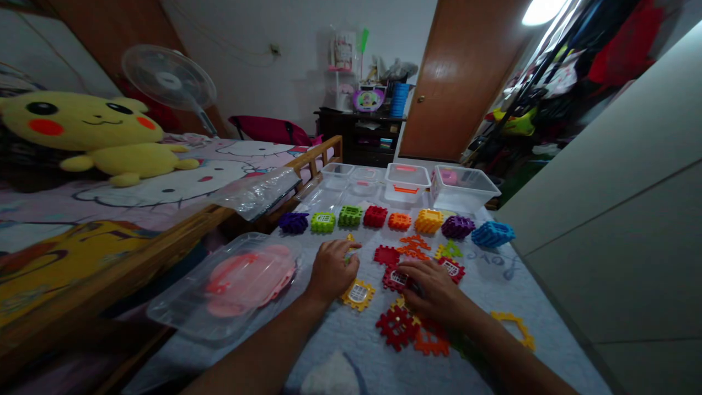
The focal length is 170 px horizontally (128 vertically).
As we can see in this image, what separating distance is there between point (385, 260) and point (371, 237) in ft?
0.268

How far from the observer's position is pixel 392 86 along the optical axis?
161.1cm

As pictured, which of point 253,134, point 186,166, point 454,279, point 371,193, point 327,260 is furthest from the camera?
point 253,134

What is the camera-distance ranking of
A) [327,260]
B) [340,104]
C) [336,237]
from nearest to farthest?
[327,260] < [336,237] < [340,104]

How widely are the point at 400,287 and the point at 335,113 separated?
2.035 m

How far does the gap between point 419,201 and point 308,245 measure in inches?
15.87

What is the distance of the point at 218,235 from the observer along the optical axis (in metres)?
0.424

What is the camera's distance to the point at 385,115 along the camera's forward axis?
175.1 cm

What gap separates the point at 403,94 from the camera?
152.9cm

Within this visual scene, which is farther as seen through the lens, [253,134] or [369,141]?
[369,141]

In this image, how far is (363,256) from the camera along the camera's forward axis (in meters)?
0.385

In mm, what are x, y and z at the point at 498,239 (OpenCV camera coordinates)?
(344, 131, 373)

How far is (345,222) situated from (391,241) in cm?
13.1

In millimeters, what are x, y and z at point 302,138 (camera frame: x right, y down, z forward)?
(-351, -581, 1296)

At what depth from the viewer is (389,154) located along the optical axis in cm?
190.9

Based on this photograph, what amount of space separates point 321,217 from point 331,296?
0.740 feet

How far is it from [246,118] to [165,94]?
0.476 metres

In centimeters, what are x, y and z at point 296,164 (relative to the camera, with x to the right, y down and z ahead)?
(-19.8, -16.1, 64.7)

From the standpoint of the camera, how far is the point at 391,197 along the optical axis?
1.947 ft

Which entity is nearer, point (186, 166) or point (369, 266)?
point (369, 266)

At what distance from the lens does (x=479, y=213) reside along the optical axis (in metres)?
0.519

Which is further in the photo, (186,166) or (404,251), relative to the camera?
(186,166)

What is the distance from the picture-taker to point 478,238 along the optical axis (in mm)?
412
